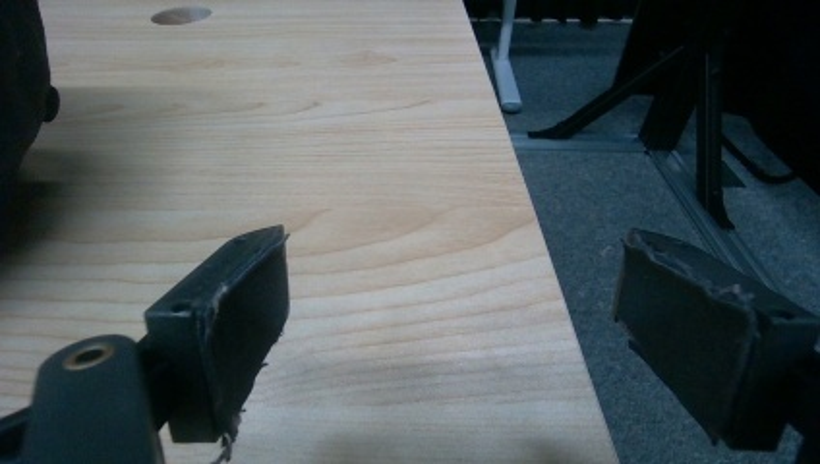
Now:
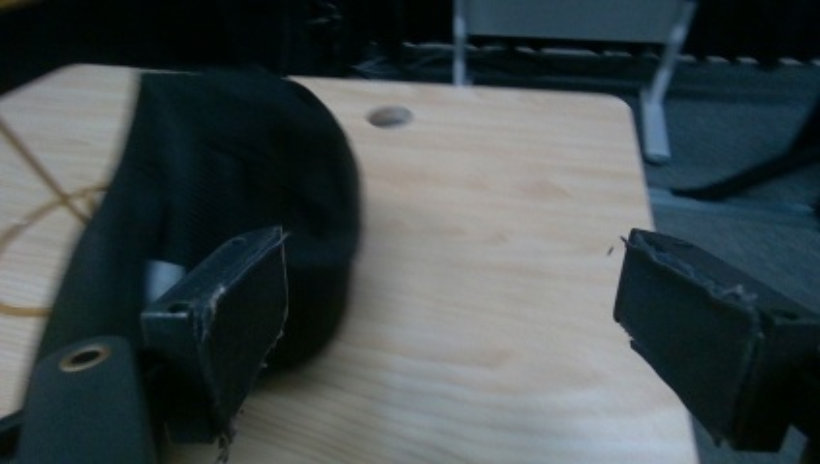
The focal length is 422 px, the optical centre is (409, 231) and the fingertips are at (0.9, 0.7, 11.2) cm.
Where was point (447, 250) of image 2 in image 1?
[242, 124]
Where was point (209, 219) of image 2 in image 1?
out of view
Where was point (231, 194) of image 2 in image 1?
out of view
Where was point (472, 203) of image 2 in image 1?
[279, 79]
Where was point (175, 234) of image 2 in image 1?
out of view
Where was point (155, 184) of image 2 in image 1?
out of view
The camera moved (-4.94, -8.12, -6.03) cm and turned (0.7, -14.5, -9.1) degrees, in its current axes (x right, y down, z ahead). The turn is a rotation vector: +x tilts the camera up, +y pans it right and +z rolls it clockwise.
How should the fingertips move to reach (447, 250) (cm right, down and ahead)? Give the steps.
Match in image 1: (242, 124)
Lens distortion: small
Corrected for the turn = (242, 124) rotated by (-0.7, 14.5, 9.1) degrees = (373, 120)
Shift in y = 120 - 250 = -130 px
Pixels from centre = 120 - 231 = -111 px
Depth = (focal length · move down - pixels from centre · move ahead) / shift = (422 · (-8.12) - (-111) · (-6.03)) / (-130) = (-3426.64 - 669.33) / (-130) = -4095.97 / (-130) = 31.5 cm
Right of the camera = (x - centre x) · depth / focal length = (447 - 409) · 31.5 / 422 = 2.8 cm
Down from the camera = (y - centre y) · depth / focal length = (250 - 231) · 31.5 / 422 = 1.4 cm
From the fingertips = (right, down, depth) - fingertips = (2.8, 1.4, 31.5) - (0.9, 0.7, 11.2) = (1.9, 0.7, 20.3) cm
Would the fingertips close on that exact spot? no
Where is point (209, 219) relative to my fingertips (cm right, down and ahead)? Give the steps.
Match in image 1: out of view, so can't triangulate
Depth ≈ 17.7 cm
Right of the camera = (x - centre x) · depth / focal length = (209 - 409) · 17.7 / 422 = -8.4 cm
Down from the camera = (y - centre y) · depth / focal length = (219 - 231) · 17.7 / 422 = -0.5 cm
From the fingertips = (right, down, depth) - fingertips = (-8.4, -0.5, 17.7) - (0.9, 0.7, 11.2) = (-9.3, -1.2, 6.5) cm
Would the fingertips close on that exact spot? no
